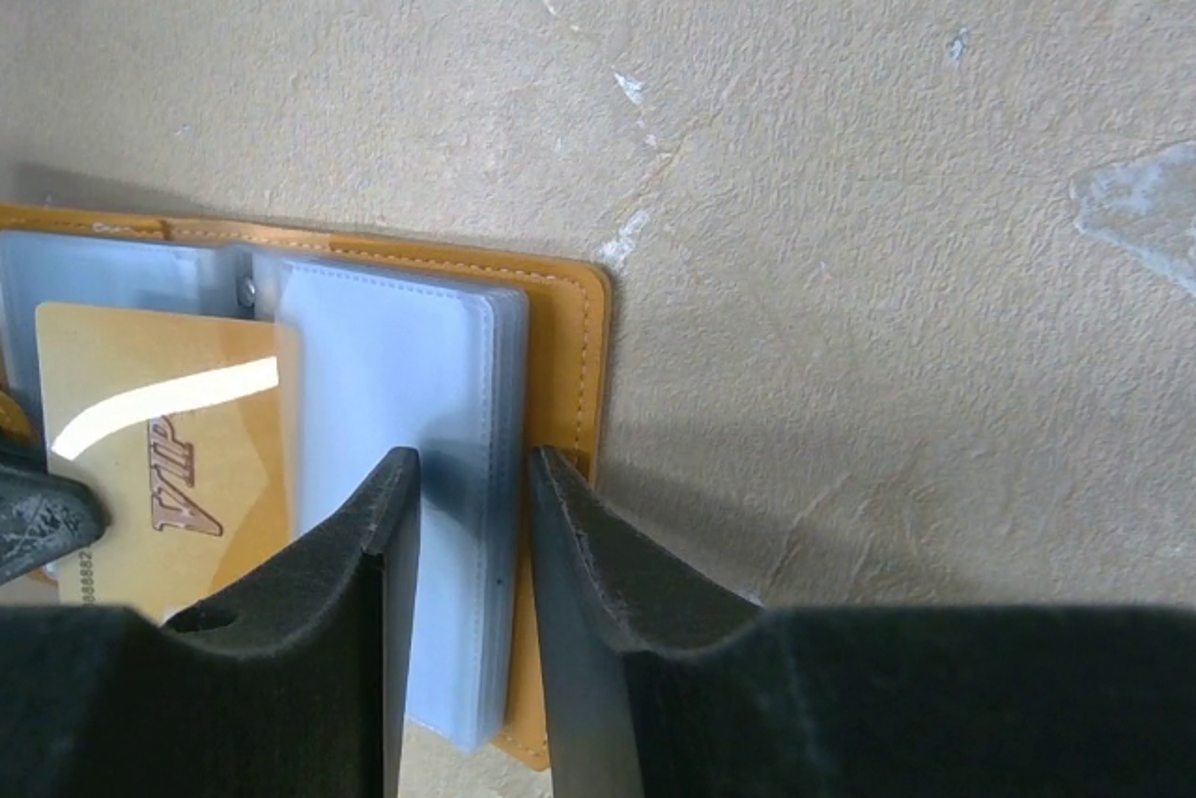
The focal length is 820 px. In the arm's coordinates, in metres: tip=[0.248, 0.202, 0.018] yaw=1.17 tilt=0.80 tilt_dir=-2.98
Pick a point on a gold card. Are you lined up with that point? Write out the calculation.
Gold card: at (167, 384)
Where the gripper would land if lowered straight down: (473, 462)
Gap right in the picture ≈ -0.064 m
Gap up in the picture ≈ 0.010 m
Picture right, in the arm's axes = (cos(yaw), sin(yaw)) = (cos(1.17), sin(1.17)) = (0.390, 0.921)
Picture up, in the arm's axes = (-sin(yaw), cos(yaw)) = (-0.921, 0.390)
Move = gap right · picture right + gap up · picture up = -0.064 · (0.390, 0.921) + 0.010 · (-0.921, 0.390) = (-0.034, -0.055) m
Goal = tip + move = (0.248, 0.202) + (-0.034, -0.055) = (0.214, 0.147) m
Length of the move = √((-0.034)² + (-0.055)²) = 0.065 m
Lined up (within 0.02 m)? 0.065 ≥ 0.02, so no
